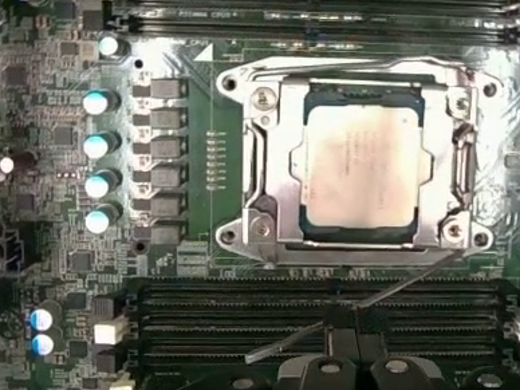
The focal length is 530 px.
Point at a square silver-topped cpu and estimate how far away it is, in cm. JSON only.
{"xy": [359, 146], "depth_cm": 18.8}
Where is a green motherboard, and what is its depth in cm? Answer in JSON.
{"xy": [137, 2], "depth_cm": 18.2}
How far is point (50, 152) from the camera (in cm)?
19.1
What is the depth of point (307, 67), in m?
0.189
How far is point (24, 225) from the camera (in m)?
0.188
